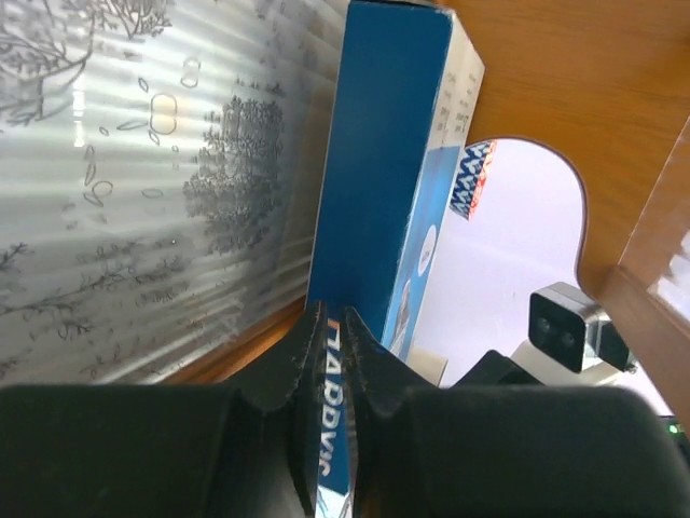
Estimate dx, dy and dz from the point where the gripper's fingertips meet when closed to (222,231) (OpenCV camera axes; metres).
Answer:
(-0.039, -0.029, 0.001)

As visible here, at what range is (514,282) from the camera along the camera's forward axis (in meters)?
0.683

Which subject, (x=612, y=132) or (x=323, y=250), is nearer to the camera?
(x=323, y=250)

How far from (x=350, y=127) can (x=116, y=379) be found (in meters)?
0.104

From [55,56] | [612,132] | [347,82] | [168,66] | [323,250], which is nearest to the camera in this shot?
[55,56]

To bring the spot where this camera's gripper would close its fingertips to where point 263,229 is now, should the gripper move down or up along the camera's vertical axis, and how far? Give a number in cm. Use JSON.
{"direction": "up", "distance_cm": 3.2}

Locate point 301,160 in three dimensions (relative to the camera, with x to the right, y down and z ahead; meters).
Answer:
(-0.016, -0.046, 0.188)

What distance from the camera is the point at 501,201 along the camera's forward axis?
682 millimetres

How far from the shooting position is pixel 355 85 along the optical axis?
4.99 inches

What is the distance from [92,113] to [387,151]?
80 mm

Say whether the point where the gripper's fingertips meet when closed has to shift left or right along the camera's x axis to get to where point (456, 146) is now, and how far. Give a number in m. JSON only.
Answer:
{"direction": "right", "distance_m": 0.055}

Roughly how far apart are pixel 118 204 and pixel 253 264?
7.8 cm

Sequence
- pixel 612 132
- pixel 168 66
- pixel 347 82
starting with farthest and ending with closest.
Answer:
pixel 612 132 > pixel 347 82 > pixel 168 66

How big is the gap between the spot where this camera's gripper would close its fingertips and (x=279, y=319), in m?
0.081

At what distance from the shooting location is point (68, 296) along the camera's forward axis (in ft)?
0.332

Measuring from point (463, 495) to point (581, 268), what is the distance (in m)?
0.238

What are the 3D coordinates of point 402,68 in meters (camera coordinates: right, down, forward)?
(0.019, -0.056, 0.122)

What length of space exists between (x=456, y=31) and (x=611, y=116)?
0.439 feet

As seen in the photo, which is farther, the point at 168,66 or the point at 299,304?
the point at 299,304

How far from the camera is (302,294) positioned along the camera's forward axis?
0.243 meters

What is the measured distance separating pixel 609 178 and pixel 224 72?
0.638 ft

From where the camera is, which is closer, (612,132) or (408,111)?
(408,111)

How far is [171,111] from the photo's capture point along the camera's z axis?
0.367 ft

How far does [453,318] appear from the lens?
0.718 meters

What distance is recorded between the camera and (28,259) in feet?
0.293

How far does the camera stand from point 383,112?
0.128 metres

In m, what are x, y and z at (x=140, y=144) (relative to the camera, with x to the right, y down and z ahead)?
(-0.049, -0.030, 0.106)
